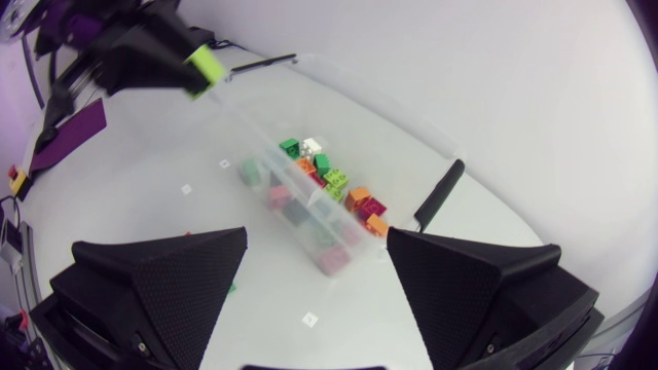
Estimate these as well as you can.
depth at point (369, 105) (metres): 0.310
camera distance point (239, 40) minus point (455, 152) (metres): 0.543
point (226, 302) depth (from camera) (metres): 0.249
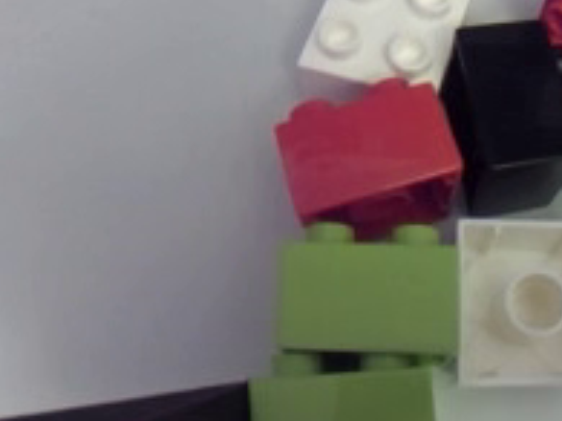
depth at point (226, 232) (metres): 0.153
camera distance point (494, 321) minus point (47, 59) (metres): -0.062
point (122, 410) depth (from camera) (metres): 0.080
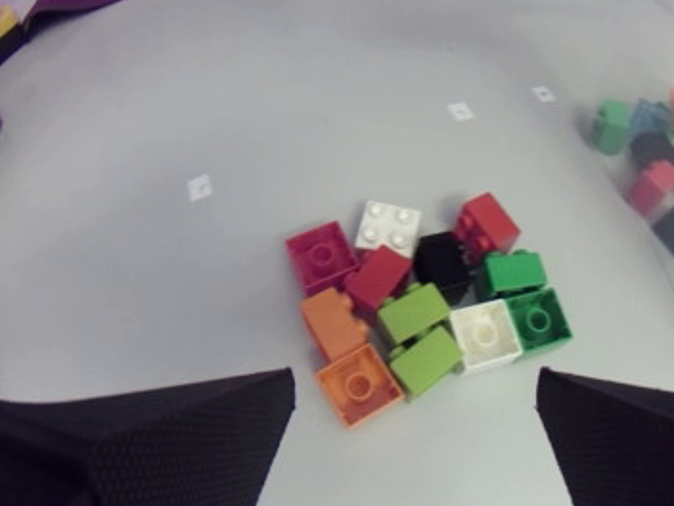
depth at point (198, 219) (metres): 0.275
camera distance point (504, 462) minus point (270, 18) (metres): -0.190
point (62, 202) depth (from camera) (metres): 0.292
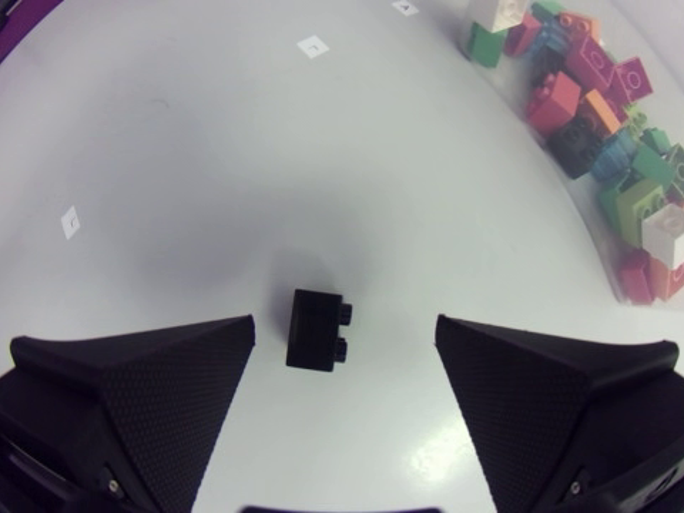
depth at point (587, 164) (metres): 0.141
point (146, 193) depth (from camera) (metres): 0.162
